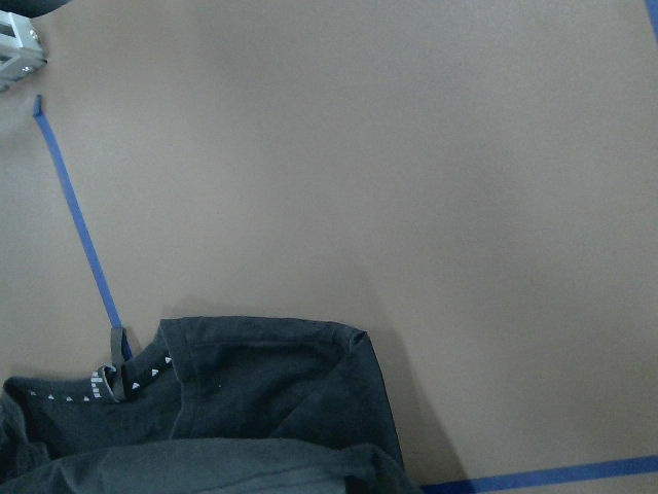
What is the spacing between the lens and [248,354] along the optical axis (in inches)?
13.17

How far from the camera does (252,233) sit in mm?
326

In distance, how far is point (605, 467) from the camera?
0.27 m

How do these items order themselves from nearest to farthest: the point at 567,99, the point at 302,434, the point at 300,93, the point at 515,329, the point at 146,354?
the point at 567,99
the point at 515,329
the point at 300,93
the point at 302,434
the point at 146,354

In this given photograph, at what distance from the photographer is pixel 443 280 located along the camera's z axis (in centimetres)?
28.9

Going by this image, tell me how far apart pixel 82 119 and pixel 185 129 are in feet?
0.30

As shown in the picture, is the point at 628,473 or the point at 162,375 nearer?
the point at 628,473

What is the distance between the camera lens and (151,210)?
35.1 cm

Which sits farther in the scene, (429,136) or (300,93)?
(300,93)

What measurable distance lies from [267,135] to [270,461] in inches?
7.83

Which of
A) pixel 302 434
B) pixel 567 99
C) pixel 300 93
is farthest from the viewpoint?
pixel 302 434

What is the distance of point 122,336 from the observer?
1.227 ft

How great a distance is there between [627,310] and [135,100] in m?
0.34

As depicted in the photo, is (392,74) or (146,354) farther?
(146,354)

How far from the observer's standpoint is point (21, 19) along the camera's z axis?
0.34 meters

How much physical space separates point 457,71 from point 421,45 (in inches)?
1.03

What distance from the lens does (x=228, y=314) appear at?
13.40 inches

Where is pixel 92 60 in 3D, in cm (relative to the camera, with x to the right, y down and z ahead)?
(-17.6, -13.7, 35.0)

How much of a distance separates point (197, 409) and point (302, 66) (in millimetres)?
255

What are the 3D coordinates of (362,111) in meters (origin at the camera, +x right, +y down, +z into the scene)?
(0.020, -0.082, 0.291)

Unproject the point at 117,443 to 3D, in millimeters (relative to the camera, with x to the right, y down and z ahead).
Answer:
(-174, 162, 388)

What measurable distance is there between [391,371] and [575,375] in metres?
0.11

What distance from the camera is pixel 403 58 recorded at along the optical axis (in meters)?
0.28
